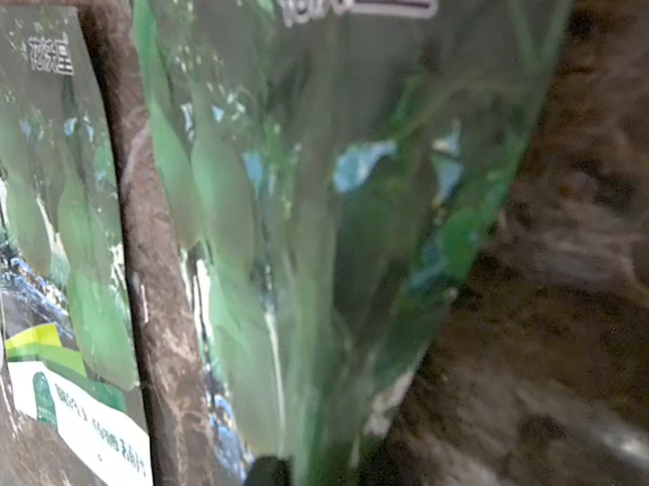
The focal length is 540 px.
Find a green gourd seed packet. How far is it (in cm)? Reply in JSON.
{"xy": [11, 57], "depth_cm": 18.2}
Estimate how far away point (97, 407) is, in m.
0.20
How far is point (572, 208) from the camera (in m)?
0.07
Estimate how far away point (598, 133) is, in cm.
7.0
